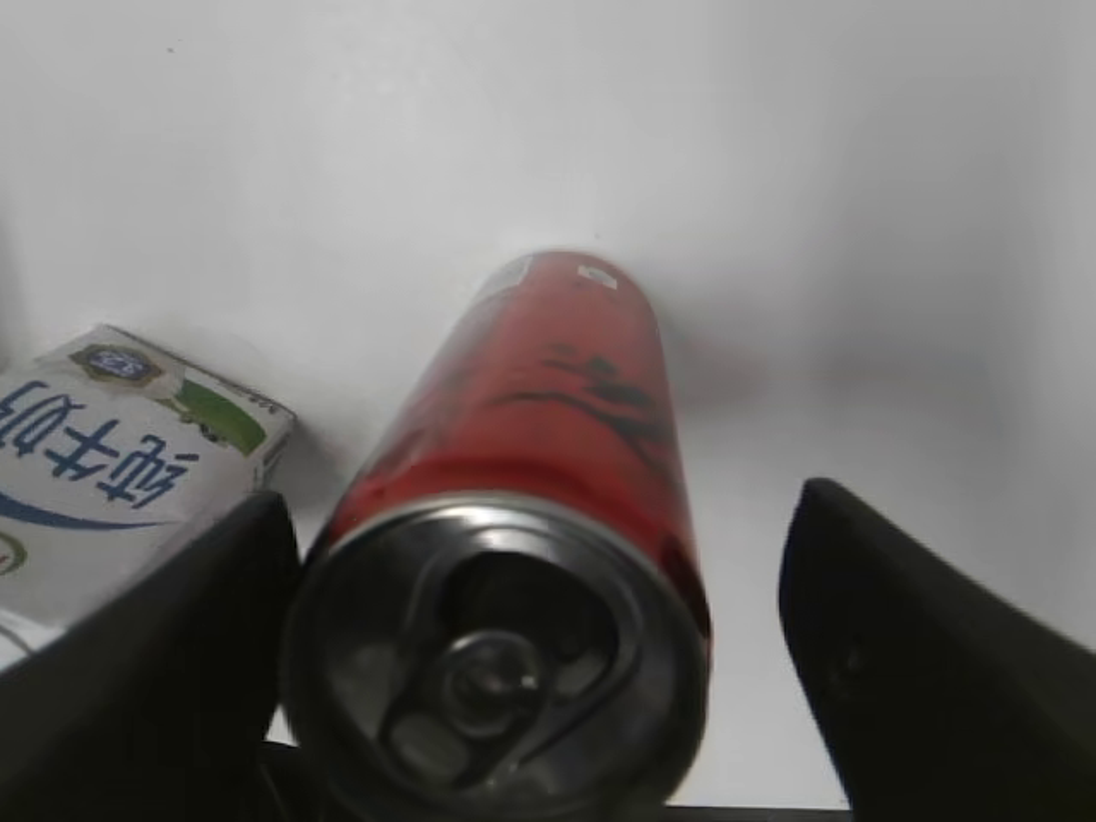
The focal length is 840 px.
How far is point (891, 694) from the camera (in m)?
0.091
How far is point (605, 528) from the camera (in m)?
0.096
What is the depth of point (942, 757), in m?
0.081
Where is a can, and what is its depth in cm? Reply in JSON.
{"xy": [500, 629], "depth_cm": 9.9}
